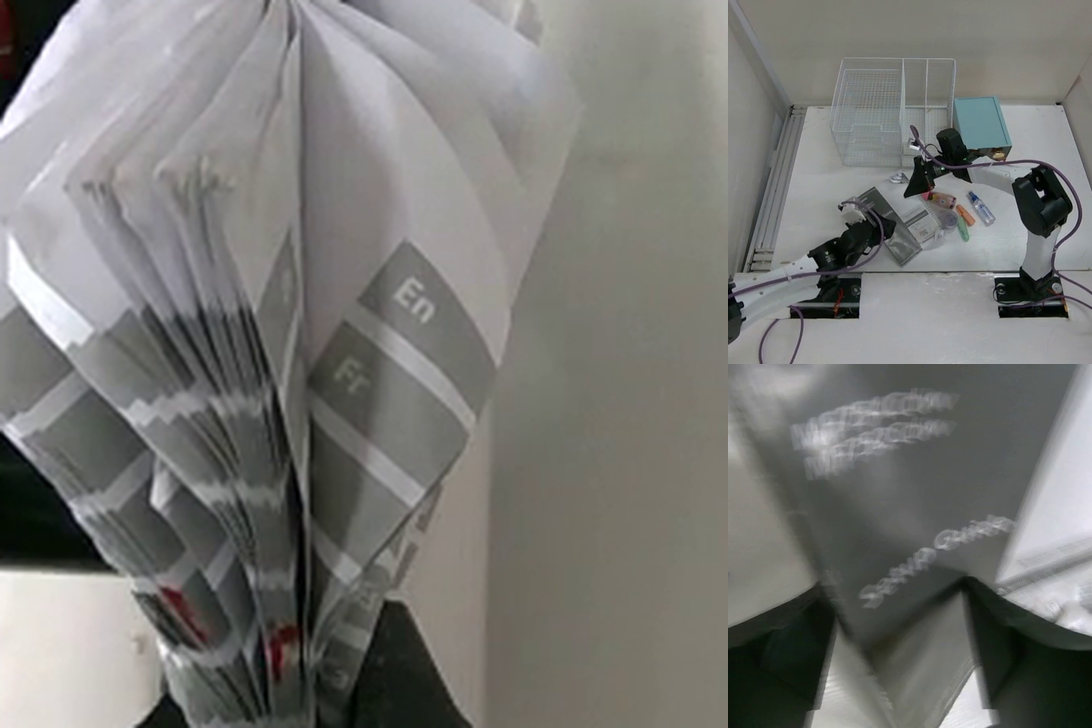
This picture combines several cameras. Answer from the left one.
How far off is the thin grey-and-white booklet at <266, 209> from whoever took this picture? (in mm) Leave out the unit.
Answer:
98
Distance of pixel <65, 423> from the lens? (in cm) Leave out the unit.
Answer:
9.5
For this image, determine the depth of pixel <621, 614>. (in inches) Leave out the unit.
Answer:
10.6
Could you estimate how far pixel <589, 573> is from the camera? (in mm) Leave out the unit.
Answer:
278
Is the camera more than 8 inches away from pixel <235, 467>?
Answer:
no
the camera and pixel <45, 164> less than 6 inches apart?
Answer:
yes
